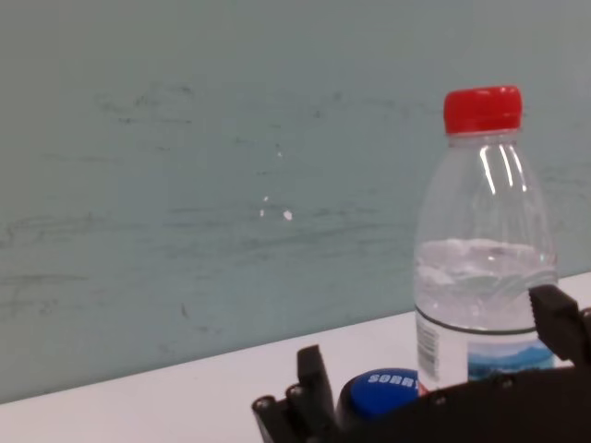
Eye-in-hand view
From the camera, how far is the blue dome located at <378, 392>? Measure in centimetres. Tell me briefly.
The camera is 36.1 centimetres from the blue dome located at <378, 392>.
Is the bottle located at <485, 276> nearer than 40 centimetres to the camera or not? Write 1 for yes and 0 for no.
1
how far away is the spot at pixel <86, 277> from the camera in this shot
Measure in centimetres. Tell me briefly.
Depth: 45.8 centimetres.
What's the camera-distance offset of the spot at pixel <262, 178> beyond the spot at pixel <99, 68>? Measure in centimetres. Tell me briefly.
Just about 7.4 centimetres.
At what distance from the camera does the spot at pixel <501, 15> appear? Measure in centimetres. Tell me briefly.
I'd estimate 58.9 centimetres.
closer one? the spot at pixel <413, 108> / the spot at pixel <531, 276>
Tell me briefly.
the spot at pixel <531, 276>
Under 35 centimetres from the camera, the spot at pixel <319, 257>? Write 1 for yes and 0 for no.
0
How distant is the blue dome located at <378, 392> from the bottle located at <485, 276>? Measure in centimetres. Tell me briefly.
Best guess: 15.3 centimetres.
